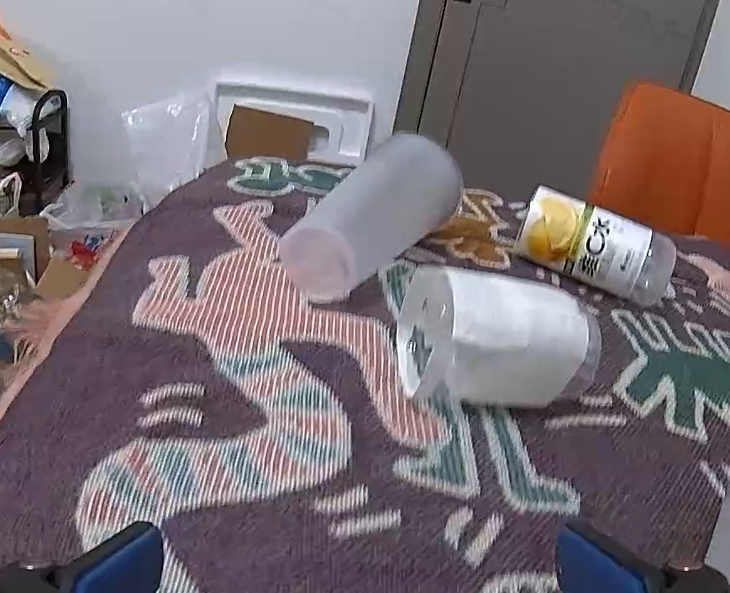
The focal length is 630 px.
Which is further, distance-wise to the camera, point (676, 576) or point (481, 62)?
point (481, 62)

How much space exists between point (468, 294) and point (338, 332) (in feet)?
0.288

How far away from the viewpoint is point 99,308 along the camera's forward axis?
13.54 inches

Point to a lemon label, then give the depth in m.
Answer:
(601, 243), 0.448 m

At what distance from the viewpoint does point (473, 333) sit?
287mm

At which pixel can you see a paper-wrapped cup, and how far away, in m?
[496,347], 0.291 m

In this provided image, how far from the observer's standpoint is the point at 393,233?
40.7cm

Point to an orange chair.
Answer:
(705, 188)

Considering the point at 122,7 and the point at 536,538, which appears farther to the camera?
the point at 122,7

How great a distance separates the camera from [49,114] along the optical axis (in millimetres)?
1528

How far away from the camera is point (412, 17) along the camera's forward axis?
156.5cm

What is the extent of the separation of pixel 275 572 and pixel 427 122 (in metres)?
1.615

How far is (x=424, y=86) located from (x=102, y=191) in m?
0.912

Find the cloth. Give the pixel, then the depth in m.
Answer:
(234, 456), 0.265 m

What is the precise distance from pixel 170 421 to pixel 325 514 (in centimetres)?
8.6

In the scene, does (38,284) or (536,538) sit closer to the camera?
(536,538)

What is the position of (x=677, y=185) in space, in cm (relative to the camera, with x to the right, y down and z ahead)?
(46.3, -17.8, 84.5)

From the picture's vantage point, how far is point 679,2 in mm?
1502

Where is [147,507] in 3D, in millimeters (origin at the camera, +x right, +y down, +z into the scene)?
(-88, 83, 230)

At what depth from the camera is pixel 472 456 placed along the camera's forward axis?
29.1cm

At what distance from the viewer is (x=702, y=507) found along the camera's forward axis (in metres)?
0.284
